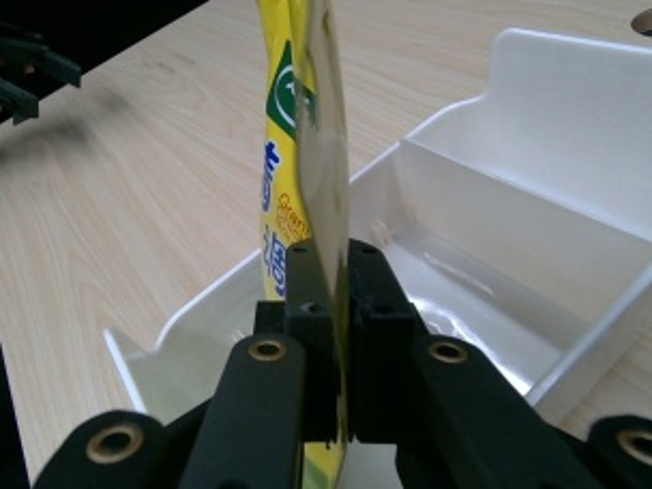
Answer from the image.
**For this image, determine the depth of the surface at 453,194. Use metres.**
0.238 metres

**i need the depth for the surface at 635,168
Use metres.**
0.220 metres

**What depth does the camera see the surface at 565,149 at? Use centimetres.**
24.3 centimetres

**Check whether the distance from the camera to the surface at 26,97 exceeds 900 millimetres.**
no

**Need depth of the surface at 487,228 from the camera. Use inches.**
9.1 inches

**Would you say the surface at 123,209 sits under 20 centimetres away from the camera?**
no

